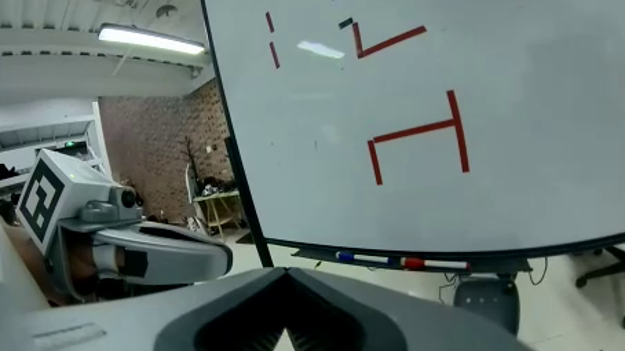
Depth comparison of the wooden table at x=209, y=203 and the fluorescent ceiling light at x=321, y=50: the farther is the wooden table.
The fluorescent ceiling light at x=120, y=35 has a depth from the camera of 148.4 centimeters.
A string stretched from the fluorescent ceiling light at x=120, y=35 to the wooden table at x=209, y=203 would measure 243.5 centimeters.
